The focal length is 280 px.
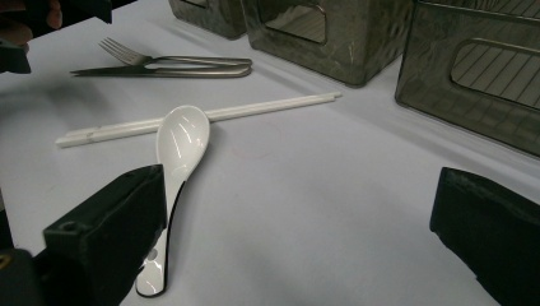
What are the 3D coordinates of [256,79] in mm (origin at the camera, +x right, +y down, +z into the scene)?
(-13, -72, 271)

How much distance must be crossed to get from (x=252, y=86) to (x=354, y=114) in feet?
0.331

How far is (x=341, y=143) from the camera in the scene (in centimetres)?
19.8

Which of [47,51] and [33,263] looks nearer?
[33,263]

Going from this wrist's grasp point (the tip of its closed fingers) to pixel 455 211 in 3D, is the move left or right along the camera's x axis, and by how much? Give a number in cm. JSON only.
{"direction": "right", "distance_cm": 4.3}

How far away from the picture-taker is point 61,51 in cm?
39.9

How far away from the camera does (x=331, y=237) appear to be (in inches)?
6.03

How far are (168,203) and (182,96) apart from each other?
130 millimetres

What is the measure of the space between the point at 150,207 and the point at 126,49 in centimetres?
36.7

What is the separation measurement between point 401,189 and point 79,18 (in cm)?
59.6

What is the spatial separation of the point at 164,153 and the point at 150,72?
0.493ft

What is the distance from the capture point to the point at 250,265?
0.492 ft

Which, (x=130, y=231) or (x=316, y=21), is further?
(x=316, y=21)

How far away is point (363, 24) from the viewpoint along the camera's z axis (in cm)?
20.0

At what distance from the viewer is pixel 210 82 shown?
28.1 cm

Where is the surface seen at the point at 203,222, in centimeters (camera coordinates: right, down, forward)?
(-4.2, 4.3, 17.3)

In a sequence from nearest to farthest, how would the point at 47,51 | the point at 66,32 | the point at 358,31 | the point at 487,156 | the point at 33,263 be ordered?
the point at 33,263, the point at 487,156, the point at 358,31, the point at 47,51, the point at 66,32

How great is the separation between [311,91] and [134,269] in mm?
208

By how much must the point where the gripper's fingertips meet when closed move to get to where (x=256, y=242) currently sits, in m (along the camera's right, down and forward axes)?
(-0.016, 0.045, 0.046)

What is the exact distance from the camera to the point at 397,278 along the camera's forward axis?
0.439 ft

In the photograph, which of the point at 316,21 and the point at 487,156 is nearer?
the point at 487,156

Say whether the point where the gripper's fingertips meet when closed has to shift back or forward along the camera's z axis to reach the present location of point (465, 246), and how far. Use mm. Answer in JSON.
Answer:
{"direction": "back", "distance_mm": 38}

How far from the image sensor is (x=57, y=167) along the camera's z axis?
0.230 metres

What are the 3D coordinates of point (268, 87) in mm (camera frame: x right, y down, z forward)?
(-2, -61, 259)

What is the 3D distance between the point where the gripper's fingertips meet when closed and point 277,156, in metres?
0.088

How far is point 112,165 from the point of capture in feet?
0.727

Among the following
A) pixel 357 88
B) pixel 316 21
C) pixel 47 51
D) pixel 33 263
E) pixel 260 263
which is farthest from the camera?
pixel 47 51
